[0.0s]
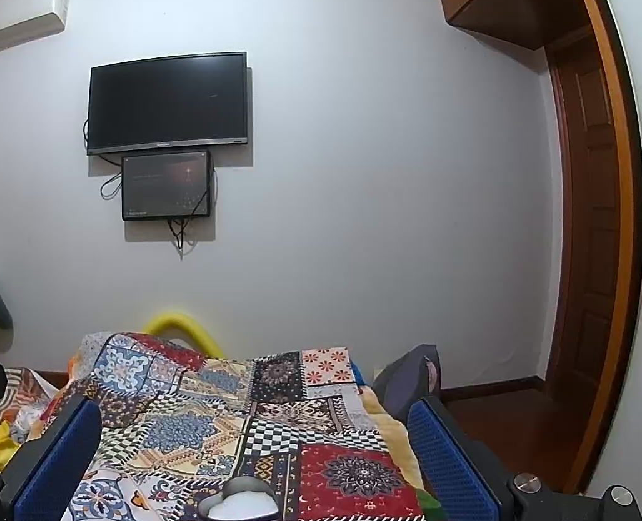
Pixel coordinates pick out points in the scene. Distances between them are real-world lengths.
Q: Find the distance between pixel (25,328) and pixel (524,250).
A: Approx. 2.68 m
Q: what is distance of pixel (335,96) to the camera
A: Approx. 1.69 m
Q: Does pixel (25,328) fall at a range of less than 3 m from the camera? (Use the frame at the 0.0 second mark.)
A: Yes
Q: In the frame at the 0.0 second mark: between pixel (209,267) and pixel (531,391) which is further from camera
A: Pixel (531,391)
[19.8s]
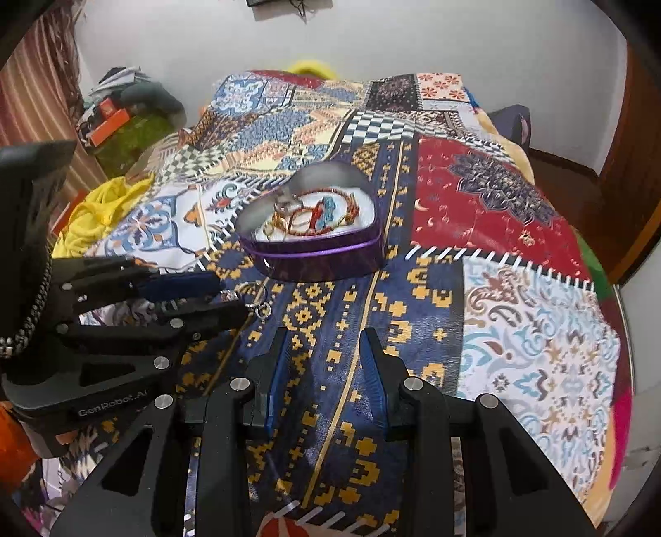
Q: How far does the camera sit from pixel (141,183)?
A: Approx. 0.55 m
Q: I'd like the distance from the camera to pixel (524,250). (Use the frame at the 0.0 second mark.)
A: Approx. 1.95 m
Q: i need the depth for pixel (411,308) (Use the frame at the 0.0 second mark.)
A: Approx. 1.85 m
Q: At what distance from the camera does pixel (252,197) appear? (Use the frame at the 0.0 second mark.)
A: Approx. 1.66 m
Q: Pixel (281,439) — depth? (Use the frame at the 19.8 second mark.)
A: Approx. 0.10 m
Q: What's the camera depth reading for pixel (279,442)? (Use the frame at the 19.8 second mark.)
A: Approx. 0.10 m
